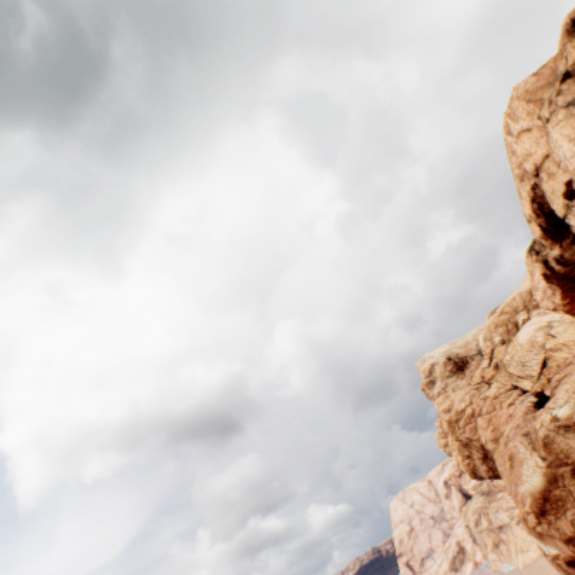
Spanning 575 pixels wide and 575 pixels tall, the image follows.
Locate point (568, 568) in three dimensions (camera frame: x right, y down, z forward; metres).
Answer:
(15.83, 15.96, 24.29)

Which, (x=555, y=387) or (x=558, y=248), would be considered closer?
(x=558, y=248)

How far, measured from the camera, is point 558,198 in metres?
19.0

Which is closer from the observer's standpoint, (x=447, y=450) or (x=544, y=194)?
(x=544, y=194)

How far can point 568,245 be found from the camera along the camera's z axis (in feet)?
70.1

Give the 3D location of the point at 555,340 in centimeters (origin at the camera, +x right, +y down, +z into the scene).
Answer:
(3440, 757, 5942)

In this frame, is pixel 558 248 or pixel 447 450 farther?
pixel 447 450

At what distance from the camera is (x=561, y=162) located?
16.2m

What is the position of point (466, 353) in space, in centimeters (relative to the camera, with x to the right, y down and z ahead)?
(3068, 1224, 7846)

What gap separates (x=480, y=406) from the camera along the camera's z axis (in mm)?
63802

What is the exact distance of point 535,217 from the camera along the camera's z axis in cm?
2153

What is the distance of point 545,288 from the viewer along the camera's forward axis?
70.9 feet

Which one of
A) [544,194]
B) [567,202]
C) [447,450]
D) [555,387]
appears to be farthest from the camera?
[447,450]

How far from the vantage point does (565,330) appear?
2335 inches

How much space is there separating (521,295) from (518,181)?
52250mm

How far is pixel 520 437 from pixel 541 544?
608 centimetres

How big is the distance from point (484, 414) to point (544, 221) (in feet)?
162

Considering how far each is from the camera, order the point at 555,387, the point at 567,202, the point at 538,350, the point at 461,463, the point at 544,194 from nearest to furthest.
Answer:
1. the point at 567,202
2. the point at 544,194
3. the point at 555,387
4. the point at 538,350
5. the point at 461,463

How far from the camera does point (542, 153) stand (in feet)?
62.7

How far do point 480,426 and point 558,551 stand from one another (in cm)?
4094

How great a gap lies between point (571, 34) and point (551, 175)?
9274 mm

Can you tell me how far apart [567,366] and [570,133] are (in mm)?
17219

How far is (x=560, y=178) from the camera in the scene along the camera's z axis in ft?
55.6
